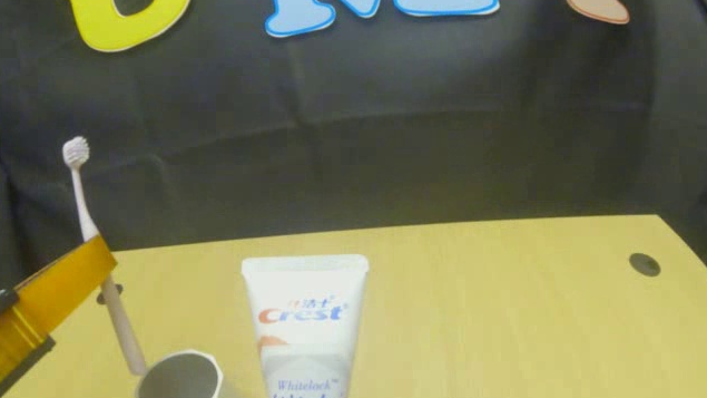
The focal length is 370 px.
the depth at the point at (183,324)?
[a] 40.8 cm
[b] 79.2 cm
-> a
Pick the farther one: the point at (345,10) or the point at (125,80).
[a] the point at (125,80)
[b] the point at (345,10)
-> a
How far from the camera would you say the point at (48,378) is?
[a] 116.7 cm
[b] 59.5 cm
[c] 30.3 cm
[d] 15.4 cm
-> c
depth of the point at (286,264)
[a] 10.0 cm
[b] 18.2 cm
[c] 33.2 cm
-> a
